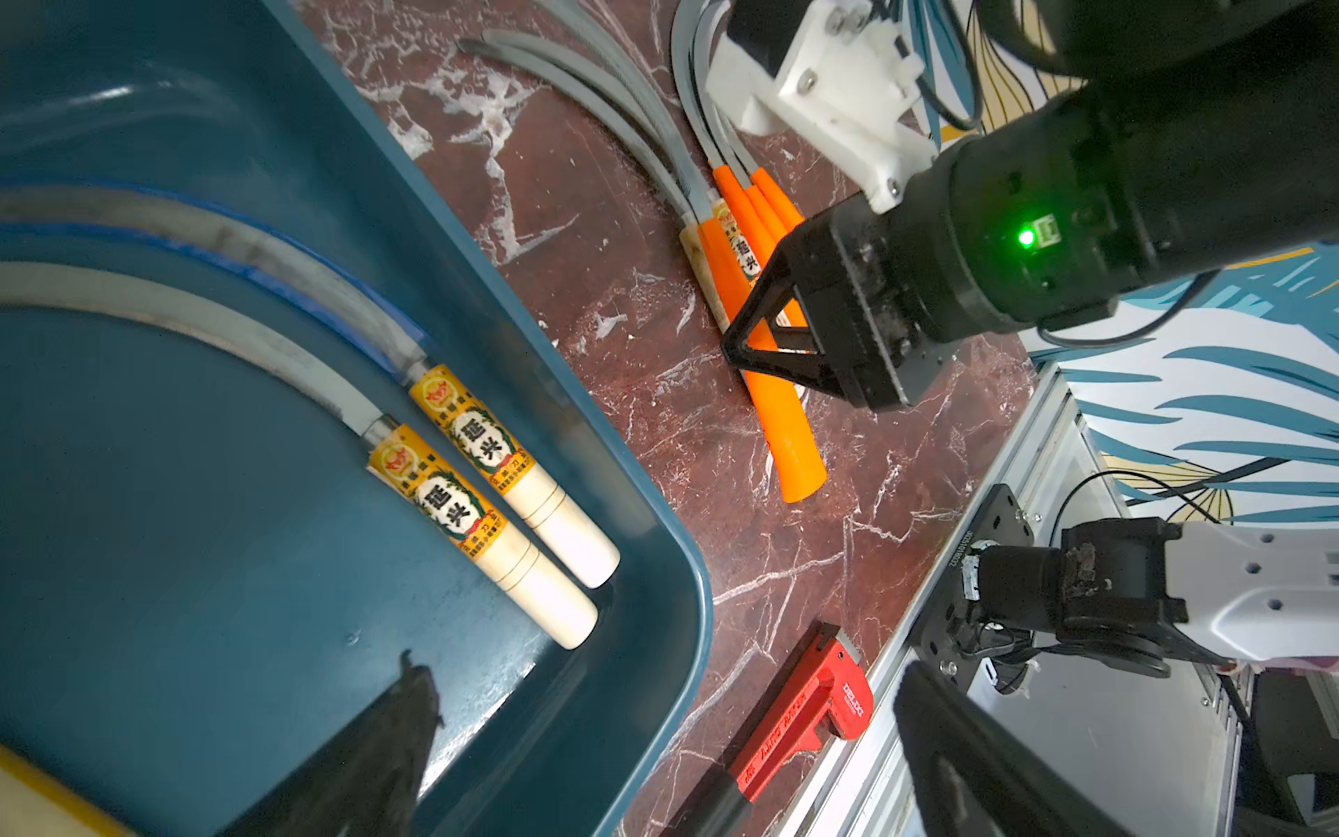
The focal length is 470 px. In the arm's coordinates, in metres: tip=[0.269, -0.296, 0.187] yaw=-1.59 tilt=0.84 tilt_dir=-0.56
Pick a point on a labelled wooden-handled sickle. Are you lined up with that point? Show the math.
Labelled wooden-handled sickle: pixel (406, 463)
Spot straight below the gripper: (511, 597)
Offset right in the picture ≈ -0.048 m
Offset up in the picture ≈ 0.055 m
Picture right, in the arm's axes = (cos(yaw), sin(yaw)) = (cos(-1.59), sin(-1.59)) = (-0.019, -1.000)
Picture up, in the arm's axes = (-sin(yaw), cos(yaw)) = (1.000, -0.019)
Move = offset right · picture right + offset up · picture up = -0.048 · (-0.019, -1.000) + 0.055 · (1.000, -0.019) = (0.056, 0.047) m
Target = tip + move = (0.269, -0.296) + (0.056, 0.047) = (0.325, -0.249) m
Distance to move = √(0.056² + 0.047²) = 0.073 m
Lined up (within 0.02 m)? 0.073 ≥ 0.02, so no
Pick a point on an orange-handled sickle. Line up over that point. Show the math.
Orange-handled sickle: pixel (783, 408)
Spot straight below the gripper: (511, 597)
Offset right in the picture ≈ 0.133 m
Offset up in the picture ≈ 0.091 m
Picture right, in the arm's axes = (cos(yaw), sin(yaw)) = (cos(-1.59), sin(-1.59)) = (-0.019, -1.000)
Picture up, in the arm's axes = (-sin(yaw), cos(yaw)) = (1.000, -0.019)
Move = offset right · picture right + offset up · picture up = 0.133 · (-0.019, -1.000) + 0.091 · (1.000, -0.019) = (0.088, -0.135) m
Target = tip + move = (0.269, -0.296) + (0.088, -0.135) = (0.357, -0.431) m
Distance to move = √(0.088² + (-0.135)²) = 0.161 m
Already lined up (within 0.02 m)? 0.161 ≥ 0.02, so no
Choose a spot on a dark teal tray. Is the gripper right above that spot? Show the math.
Dark teal tray: pixel (225, 579)
Spot straight below the gripper: (511, 597)
Offset right in the picture ≈ -0.106 m
Offset up in the picture ≈ 0.011 m
Picture right, in the arm's axes = (cos(yaw), sin(yaw)) = (cos(-1.59), sin(-1.59)) = (-0.019, -1.000)
Picture up, in the arm's axes = (-sin(yaw), cos(yaw)) = (1.000, -0.019)
Move = offset right · picture right + offset up · picture up = -0.106 · (-0.019, -1.000) + 0.011 · (1.000, -0.019) = (0.013, 0.106) m
Target = tip + move = (0.269, -0.296) + (0.013, 0.106) = (0.282, -0.190) m
Distance to move = √(0.013² + 0.106²) = 0.107 m
Lined up (within 0.02 m)? 0.107 ≥ 0.02, so no
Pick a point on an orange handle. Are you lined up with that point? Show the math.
Orange handle: pixel (783, 207)
Spot straight below the gripper: (511, 597)
Offset right in the picture ≈ 0.189 m
Offset up in the picture ≈ 0.258 m
Picture right, in the arm's axes = (cos(yaw), sin(yaw)) = (cos(-1.59), sin(-1.59)) = (-0.019, -1.000)
Picture up, in the arm's axes = (-sin(yaw), cos(yaw)) = (1.000, -0.019)
Move = offset right · picture right + offset up · picture up = 0.189 · (-0.019, -1.000) + 0.258 · (1.000, -0.019) = (0.254, -0.194) m
Target = tip + move = (0.269, -0.296) + (0.254, -0.194) = (0.523, -0.490) m
Distance to move = √(0.254² + (-0.194)²) = 0.320 m
Lined up (within 0.02 m)? 0.320 ≥ 0.02, so no
